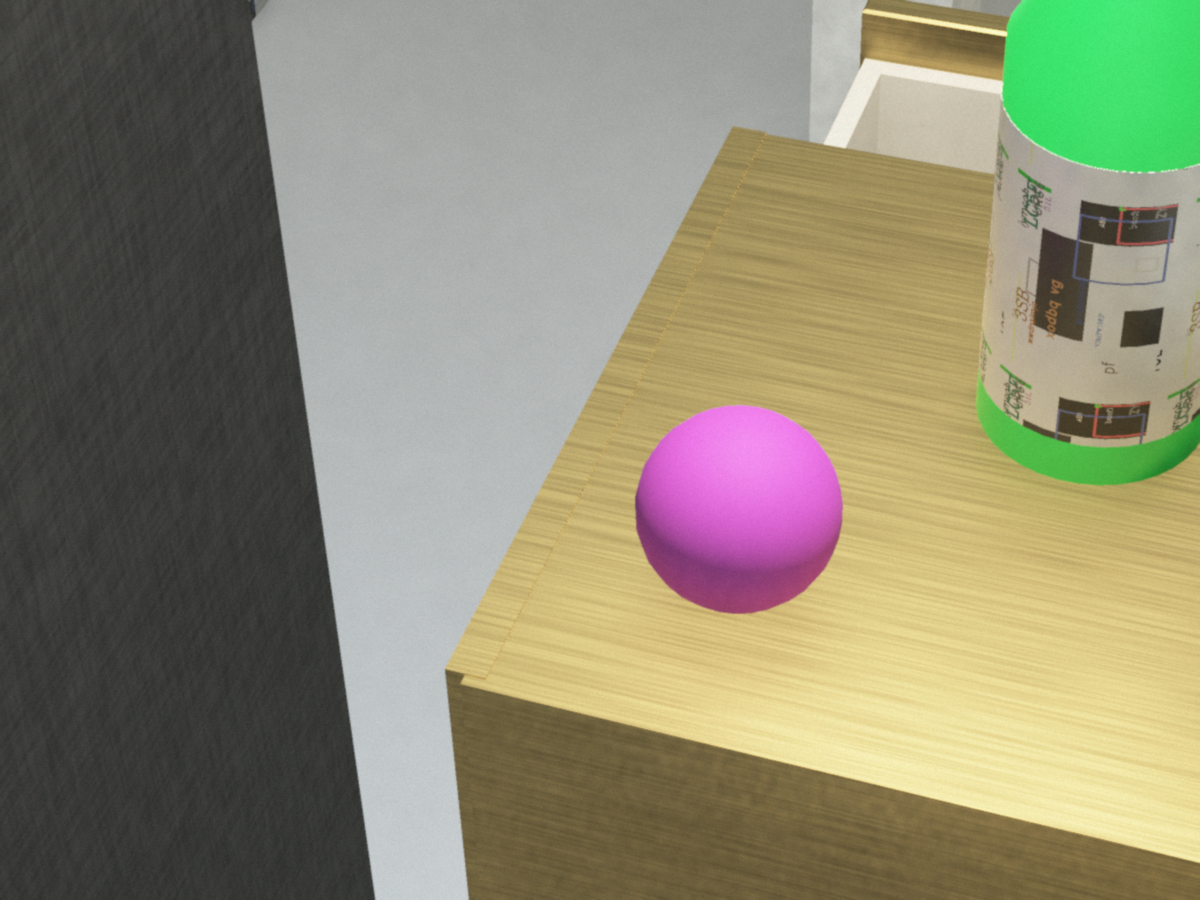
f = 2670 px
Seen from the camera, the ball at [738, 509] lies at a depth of 702 mm.
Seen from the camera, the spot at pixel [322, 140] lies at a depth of 3051 mm.
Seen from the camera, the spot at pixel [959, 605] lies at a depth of 740 mm.
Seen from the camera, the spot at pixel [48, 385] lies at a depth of 1330 mm.
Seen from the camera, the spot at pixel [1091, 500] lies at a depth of 769 mm.
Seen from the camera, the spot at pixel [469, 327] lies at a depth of 2795 mm.
